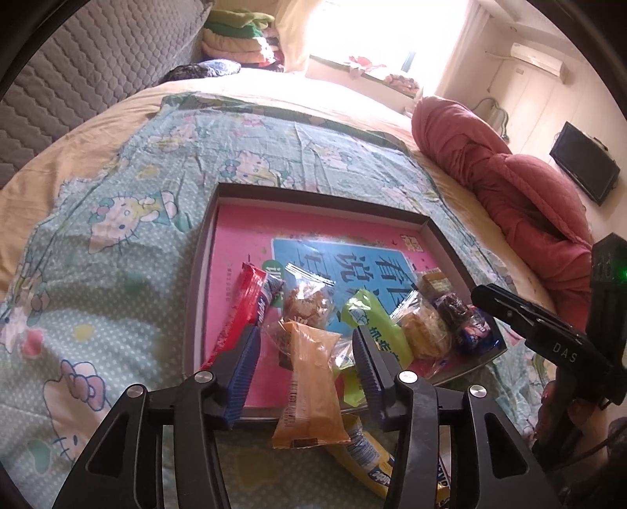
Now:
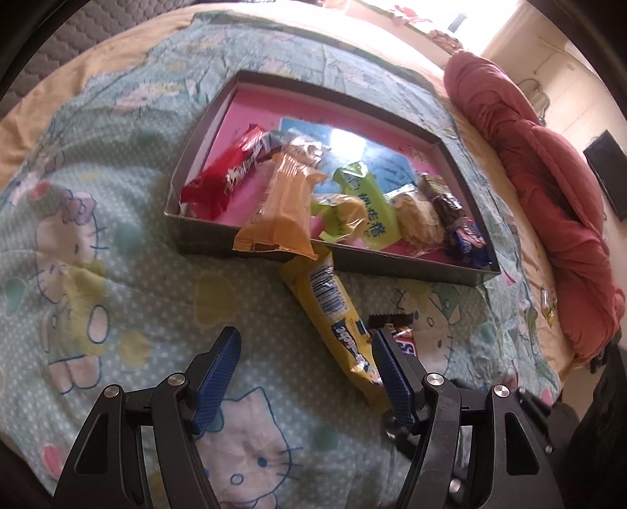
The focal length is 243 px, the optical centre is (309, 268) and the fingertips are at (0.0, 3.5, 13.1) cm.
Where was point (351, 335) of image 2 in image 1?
[385, 473]
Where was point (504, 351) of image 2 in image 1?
[518, 413]
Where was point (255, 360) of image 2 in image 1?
[303, 504]
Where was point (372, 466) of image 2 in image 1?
out of view
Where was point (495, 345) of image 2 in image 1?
[509, 414]
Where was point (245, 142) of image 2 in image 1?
[246, 300]
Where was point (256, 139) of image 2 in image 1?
[256, 293]
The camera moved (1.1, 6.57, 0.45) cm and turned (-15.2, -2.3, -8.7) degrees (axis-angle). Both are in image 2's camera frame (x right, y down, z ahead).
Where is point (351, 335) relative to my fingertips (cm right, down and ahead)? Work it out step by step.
Same point in image 1: (385, 473)
Lens distortion: too large to triangulate
Depth by eye ~ 12.9 cm
Right of the camera ~ 2.3 cm
Down from the camera ~ 3.7 cm
From the fingertips = (right, down, depth) - fingertips = (2.3, 3.7, 12.9) - (0.0, 3.5, 13.1) = (2.3, 0.2, -0.2) cm
Is that point where the fingertips would close? maybe
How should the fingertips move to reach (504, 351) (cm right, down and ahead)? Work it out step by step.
Same point in image 1: (518, 413)
Lens distortion: too large to triangulate
Depth by eye ~ 19.0 cm
Right of the camera ~ 21.5 cm
Down from the camera ~ 9.1 cm
From the fingertips = (right, down, depth) - fingertips = (21.5, 9.1, 19.0) - (0.0, 3.5, 13.1) = (21.5, 5.6, 5.9) cm
Is that point where the fingertips would close? no
